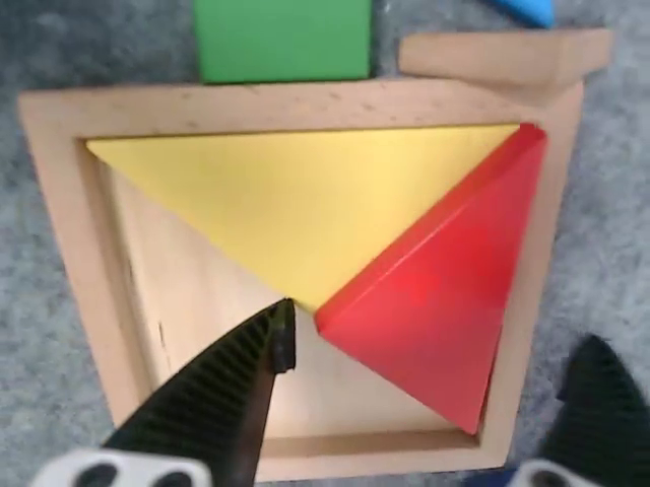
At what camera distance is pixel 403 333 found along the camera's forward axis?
136mm

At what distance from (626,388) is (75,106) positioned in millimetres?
136

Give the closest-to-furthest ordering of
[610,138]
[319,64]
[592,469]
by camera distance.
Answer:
[592,469], [319,64], [610,138]

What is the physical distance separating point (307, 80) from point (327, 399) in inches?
4.13

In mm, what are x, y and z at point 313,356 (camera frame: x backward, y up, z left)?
(-151, -39, 2)

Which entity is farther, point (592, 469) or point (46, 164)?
point (46, 164)

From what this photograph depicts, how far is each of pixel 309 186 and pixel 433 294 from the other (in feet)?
0.15

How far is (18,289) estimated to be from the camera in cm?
13.4

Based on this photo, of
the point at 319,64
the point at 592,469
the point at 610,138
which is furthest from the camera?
the point at 610,138

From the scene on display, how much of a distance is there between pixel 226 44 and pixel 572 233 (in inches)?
4.52

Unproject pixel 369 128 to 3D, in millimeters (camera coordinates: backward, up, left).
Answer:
(-119, 28, -13)

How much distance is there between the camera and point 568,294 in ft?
0.49

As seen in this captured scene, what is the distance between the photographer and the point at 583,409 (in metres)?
0.09

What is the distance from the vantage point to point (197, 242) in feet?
0.44

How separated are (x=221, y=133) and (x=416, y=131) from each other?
5.0cm

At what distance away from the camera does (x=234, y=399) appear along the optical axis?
0.301 feet

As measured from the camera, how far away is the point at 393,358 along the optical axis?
0.14m

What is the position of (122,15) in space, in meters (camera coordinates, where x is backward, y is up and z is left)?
(-0.112, 0.054, 0.048)

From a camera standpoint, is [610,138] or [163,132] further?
[610,138]

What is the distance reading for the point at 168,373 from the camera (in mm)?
150

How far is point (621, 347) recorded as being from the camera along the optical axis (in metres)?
0.16

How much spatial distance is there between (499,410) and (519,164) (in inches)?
3.60
